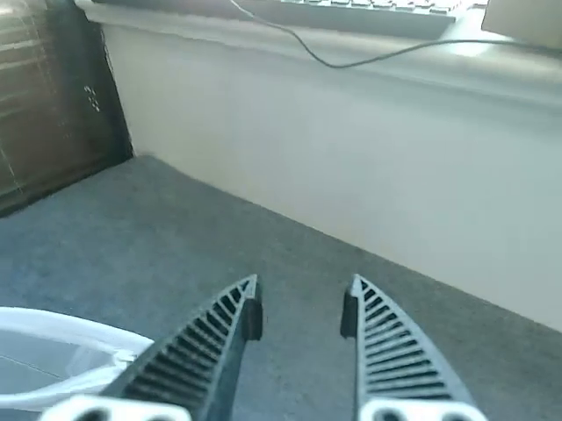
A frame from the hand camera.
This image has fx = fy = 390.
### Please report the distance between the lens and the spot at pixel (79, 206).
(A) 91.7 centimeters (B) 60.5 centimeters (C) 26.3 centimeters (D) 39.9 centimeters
(B) 60.5 centimeters

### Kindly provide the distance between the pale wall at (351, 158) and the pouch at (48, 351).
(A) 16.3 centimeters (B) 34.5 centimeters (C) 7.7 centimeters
(B) 34.5 centimeters

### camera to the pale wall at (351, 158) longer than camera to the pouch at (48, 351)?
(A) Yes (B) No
(A) Yes

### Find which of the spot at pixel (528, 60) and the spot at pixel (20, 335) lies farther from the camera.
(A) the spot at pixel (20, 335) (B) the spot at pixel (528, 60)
(B) the spot at pixel (528, 60)

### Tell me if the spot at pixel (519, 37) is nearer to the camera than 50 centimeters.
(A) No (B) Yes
(B) Yes

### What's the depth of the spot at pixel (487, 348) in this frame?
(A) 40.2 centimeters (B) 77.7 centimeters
(A) 40.2 centimeters

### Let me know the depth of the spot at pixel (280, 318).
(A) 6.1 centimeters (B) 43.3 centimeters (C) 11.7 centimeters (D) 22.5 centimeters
(B) 43.3 centimeters

